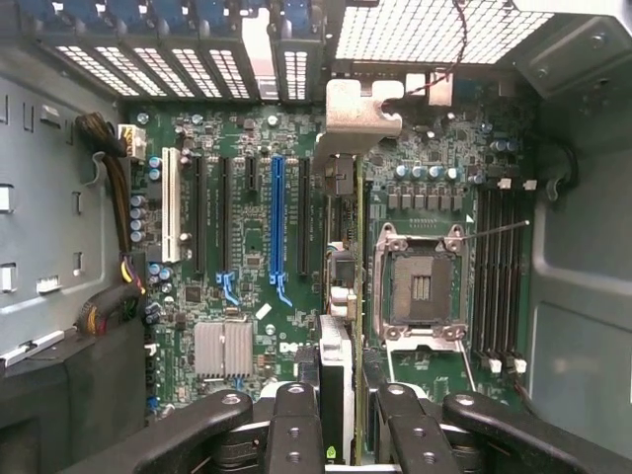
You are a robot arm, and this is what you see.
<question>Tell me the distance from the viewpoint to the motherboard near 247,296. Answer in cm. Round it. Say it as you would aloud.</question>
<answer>Thirty-one centimetres.</answer>
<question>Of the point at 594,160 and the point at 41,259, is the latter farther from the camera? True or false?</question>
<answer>False.</answer>
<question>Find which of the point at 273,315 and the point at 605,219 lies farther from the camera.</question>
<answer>The point at 273,315.</answer>
